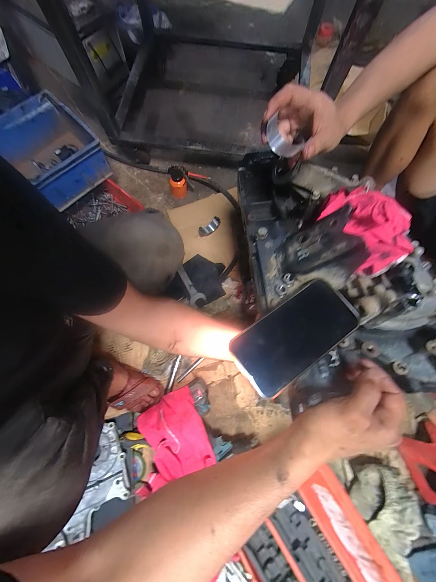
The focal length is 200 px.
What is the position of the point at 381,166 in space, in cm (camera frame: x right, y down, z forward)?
(42.2, -32.3, 53.3)

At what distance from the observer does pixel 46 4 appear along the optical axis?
1.394 feet

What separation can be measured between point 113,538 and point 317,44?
1.901m

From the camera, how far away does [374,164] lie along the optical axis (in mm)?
553

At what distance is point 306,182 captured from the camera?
0.388 meters

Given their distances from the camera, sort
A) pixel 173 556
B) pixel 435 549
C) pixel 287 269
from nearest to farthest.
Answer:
pixel 173 556
pixel 287 269
pixel 435 549

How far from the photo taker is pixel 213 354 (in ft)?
1.174

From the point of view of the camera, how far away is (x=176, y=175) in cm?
71.0

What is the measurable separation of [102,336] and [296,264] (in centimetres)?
61.6

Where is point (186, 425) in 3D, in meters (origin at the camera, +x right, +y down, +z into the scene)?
(-0.084, 0.347, 0.516)

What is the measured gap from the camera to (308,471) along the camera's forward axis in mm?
201

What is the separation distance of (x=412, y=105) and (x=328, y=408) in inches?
23.09

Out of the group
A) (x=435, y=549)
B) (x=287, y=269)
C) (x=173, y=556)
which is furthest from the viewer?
(x=435, y=549)

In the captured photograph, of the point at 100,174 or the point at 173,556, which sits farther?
the point at 100,174

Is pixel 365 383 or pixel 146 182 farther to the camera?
pixel 146 182

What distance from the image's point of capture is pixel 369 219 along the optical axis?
293 millimetres

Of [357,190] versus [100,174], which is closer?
[357,190]

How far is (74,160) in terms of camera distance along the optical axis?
1.992 feet

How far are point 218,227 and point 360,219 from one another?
0.522m

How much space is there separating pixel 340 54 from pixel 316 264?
0.572 meters

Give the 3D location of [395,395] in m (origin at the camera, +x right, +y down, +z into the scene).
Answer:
(0.194, 0.113, 0.222)

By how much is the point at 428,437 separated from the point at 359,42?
1055 mm

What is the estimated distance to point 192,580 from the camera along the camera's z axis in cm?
17.0
